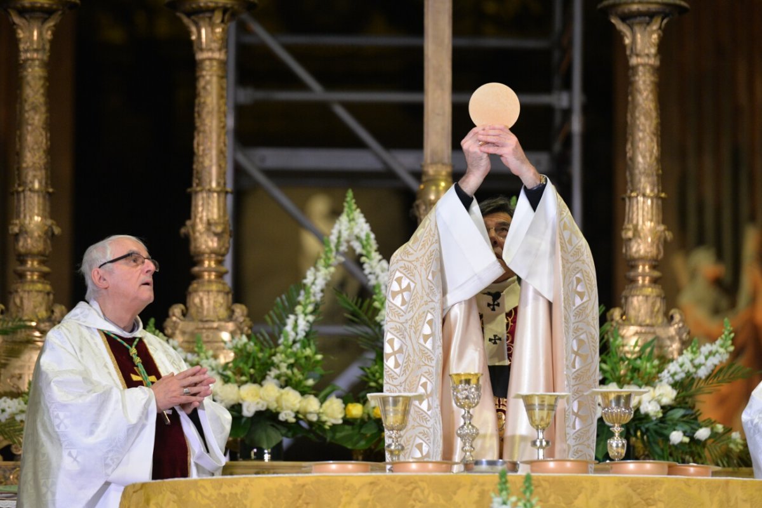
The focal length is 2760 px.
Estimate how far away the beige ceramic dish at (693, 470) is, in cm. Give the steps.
Edges: (668, 468), (712, 471)
True size ≈ 12.8 cm
Size in the image = √((712 - 668)² + (471 - 468)²) = 44 px
Depth = focal length × true size / size in the image = 2760 × 12.8 / 44 = 802.9 cm
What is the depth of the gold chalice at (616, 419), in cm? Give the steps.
Edges: (618, 388), (618, 461)
True size ≈ 21.4 cm
Size in the image = 461 - 388 = 73 px
Depth = focal length × true size / size in the image = 2760 × 21.4 / 73 = 809.1 cm
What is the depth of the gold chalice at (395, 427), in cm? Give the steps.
Edges: (391, 393), (391, 463)
True size ≈ 20.4 cm
Size in the image = 463 - 393 = 70 px
Depth = focal length × true size / size in the image = 2760 × 20.4 / 70 = 804.3 cm
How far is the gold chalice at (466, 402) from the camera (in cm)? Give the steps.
Edges: (463, 372), (471, 461)
True size ≈ 26.4 cm
Size in the image = √((471 - 463)² + (461 - 372)²) = 89 px
Depth = focal length × true size / size in the image = 2760 × 26.4 / 89 = 818.7 cm
